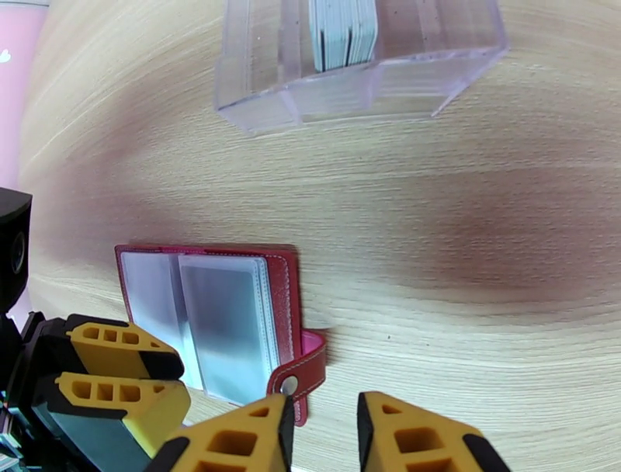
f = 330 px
**Question:** Along the viewing direction, how far away is the point at (216, 433)? Answer in centimetres. A rough figure will do. Tell me briefly.
**Answer:** Somewhere near 6 cm.

**Question:** Say how far the point at (505, 349) is from the point at (338, 419). Answer in centimetres. A rough figure will do. Tell me briefly.
**Answer:** approx 10 cm

**Question:** Depth to the point at (404, 312), please. Answer in centimetres. A rough figure will do. Tell me briefly.
**Answer:** Somewhere near 14 cm.

**Question:** Find the depth of the point at (505, 349). Answer in centimetres. A rough figure will do. Tell me briefly.
**Answer:** Somewhere near 12 cm.

**Question:** Distance of the point at (544, 295) from the lens? Answer in centimetres. A rough figure will do. Tell me briefly.
**Answer:** Depth: 11 cm.

**Question:** How far is the point at (256, 298) from where the picture was taken? Answer in centimetres. A rough figure will do. Tell me briefly.
**Answer:** 16 cm from the camera.

**Question:** I'd like the distance from the camera to the point at (560, 196). Answer in centimetres. A rough figure will do. Tell me briefly.
**Answer:** Approximately 11 cm.

